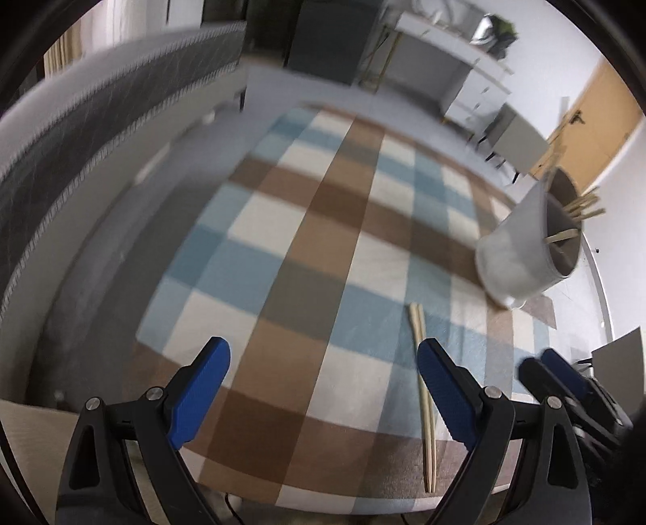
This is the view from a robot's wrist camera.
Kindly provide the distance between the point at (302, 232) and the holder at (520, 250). Around 24.5 cm
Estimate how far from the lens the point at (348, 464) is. Around 15.9 cm
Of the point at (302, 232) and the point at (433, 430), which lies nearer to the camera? The point at (433, 430)
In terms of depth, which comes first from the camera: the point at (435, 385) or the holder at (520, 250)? The point at (435, 385)
